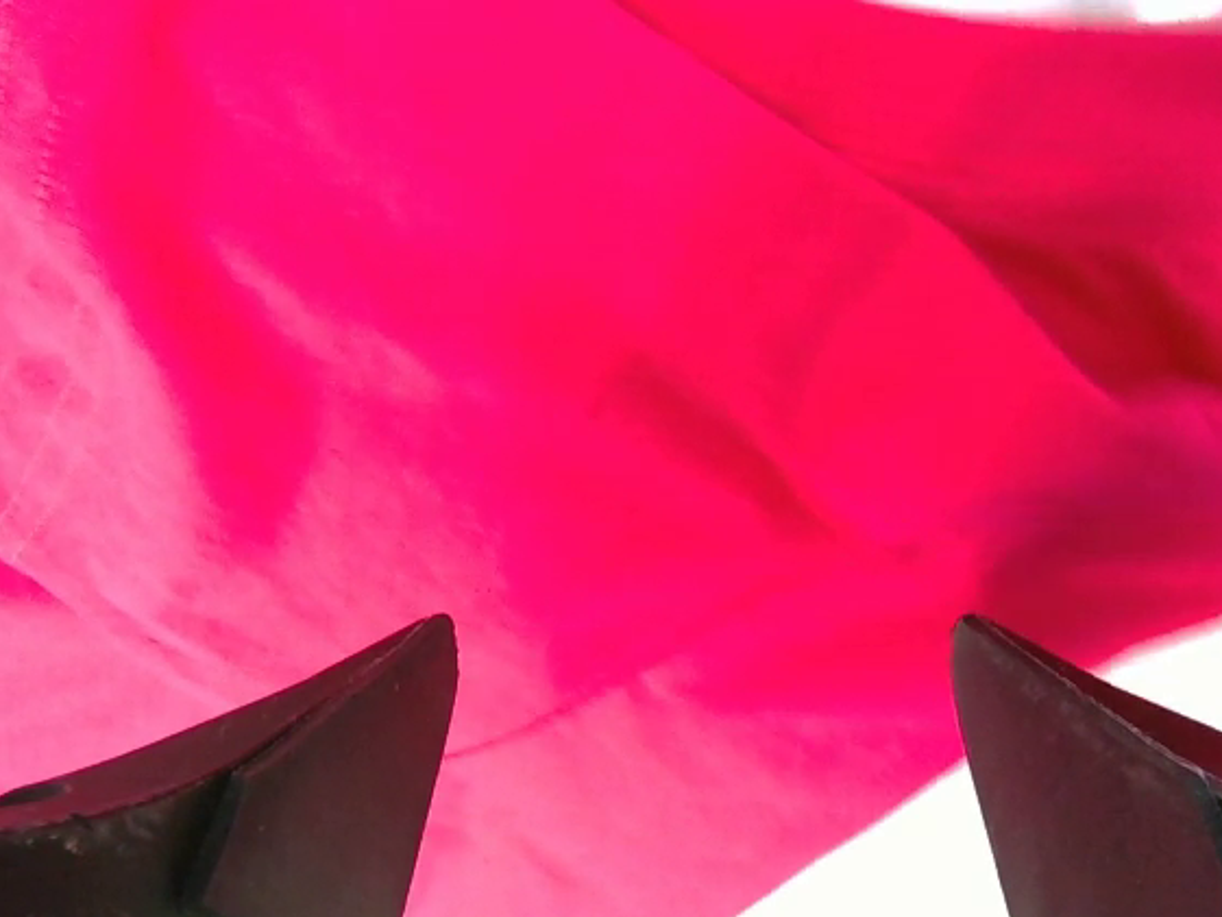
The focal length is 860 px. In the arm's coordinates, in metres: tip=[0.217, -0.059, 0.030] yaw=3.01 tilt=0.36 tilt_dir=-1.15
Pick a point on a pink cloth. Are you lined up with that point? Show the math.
Pink cloth: pixel (704, 347)
Going straight down, the gripper lands at: (727, 561)
Gap right in the picture: about -0.004 m
Gap up in the picture: about 0.044 m
Picture right, in the arm's axes = (cos(yaw), sin(yaw)) = (cos(3.01), sin(3.01)) = (-0.991, 0.131)
Picture up, in the arm's axes = (-sin(yaw), cos(yaw)) = (-0.131, -0.991)
Move = gap right * picture right + gap up * picture up = -0.004 * (-0.991, 0.131) + 0.044 * (-0.131, -0.991) = (-0.002, -0.044) m
Target = tip + move = (0.217, -0.059) + (-0.002, -0.044) = (0.215, -0.103) m
Distance to move = sqrt((-0.002)^2 + (-0.044)^2) = 0.044 m
Lined up (within 0.02 m)? 0.044 >= 0.02, so no
